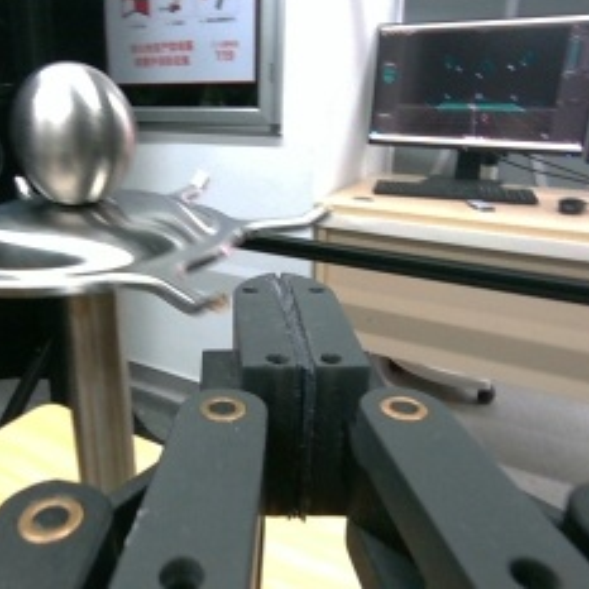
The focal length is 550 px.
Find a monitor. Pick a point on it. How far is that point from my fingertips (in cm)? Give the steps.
Where the fingertips would meet: at (274, 317), depth ≈ 11.2 cm
Monitor: at (484, 82), depth ≈ 154.1 cm
Forward = object depth − fingertip depth = 154.1 − 11.2 = 142.9 cm
Right of the fingertips ≈ 70.3 cm
Down from the fingertips ≈ -57.9 cm
Total distance = √(forward² + right² + down²) = √(142.9² + 70.3² + (-57.9)²) = 169.5 cm
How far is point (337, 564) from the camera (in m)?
0.52
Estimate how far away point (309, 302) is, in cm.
10.5
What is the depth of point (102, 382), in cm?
16.8
